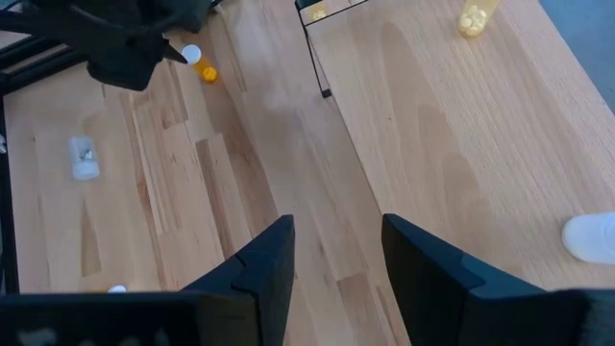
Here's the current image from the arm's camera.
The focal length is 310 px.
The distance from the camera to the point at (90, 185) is 47.2 cm.
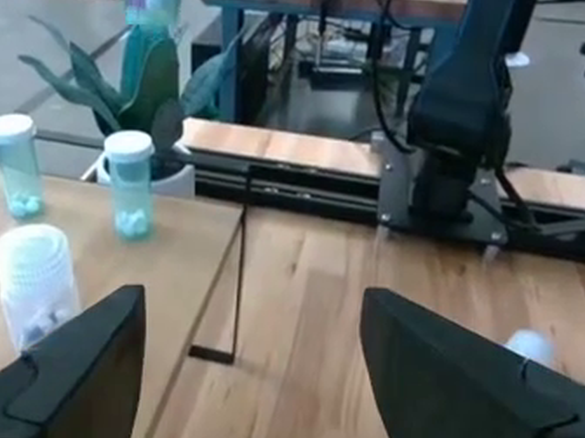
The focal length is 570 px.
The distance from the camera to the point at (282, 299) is 51.9 cm.
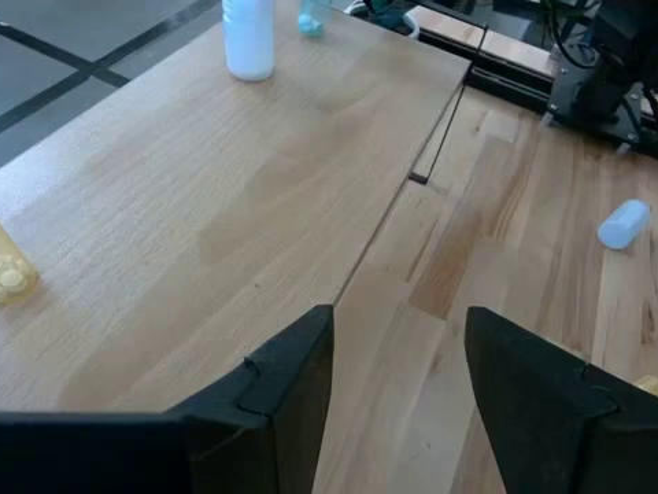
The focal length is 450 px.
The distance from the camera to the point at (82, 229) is 23.3 cm.
